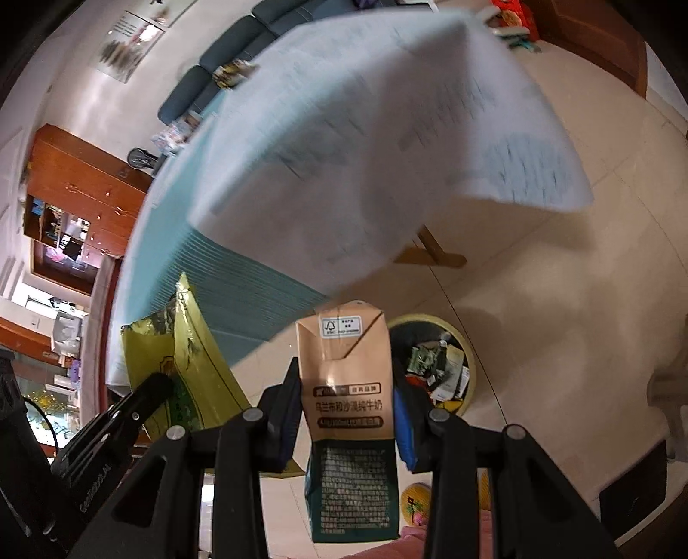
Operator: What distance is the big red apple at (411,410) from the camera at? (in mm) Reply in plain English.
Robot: No big red apple in view, so I can't say.
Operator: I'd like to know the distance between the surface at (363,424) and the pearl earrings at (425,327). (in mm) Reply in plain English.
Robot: I can't spot any pearl earrings.
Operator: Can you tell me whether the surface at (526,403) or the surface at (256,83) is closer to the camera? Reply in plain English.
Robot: Closer: the surface at (256,83)
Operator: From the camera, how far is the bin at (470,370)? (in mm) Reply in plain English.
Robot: Estimated at 397 mm.
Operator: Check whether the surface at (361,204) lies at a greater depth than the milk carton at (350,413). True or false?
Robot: True.
